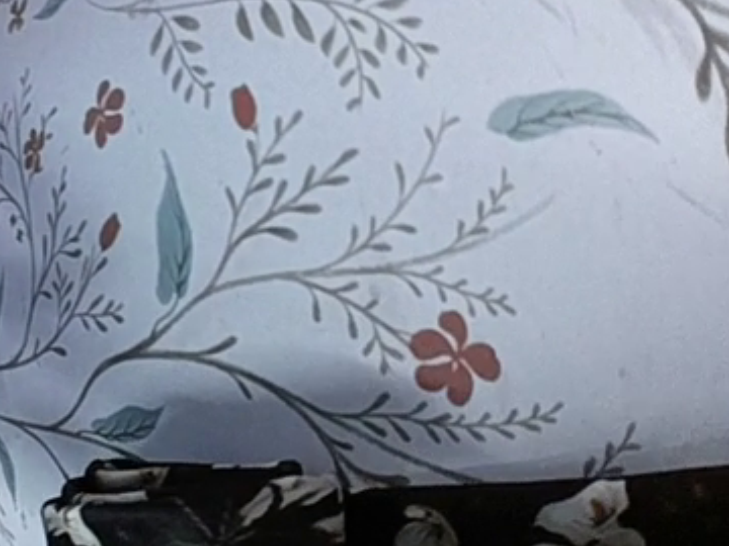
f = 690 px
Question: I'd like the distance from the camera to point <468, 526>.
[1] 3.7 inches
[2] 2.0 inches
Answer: 1

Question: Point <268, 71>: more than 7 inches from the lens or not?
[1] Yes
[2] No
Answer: 2

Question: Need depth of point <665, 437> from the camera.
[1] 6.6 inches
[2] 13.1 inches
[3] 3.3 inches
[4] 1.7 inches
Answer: 3

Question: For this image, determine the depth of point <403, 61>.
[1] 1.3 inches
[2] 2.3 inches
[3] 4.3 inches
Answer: 3

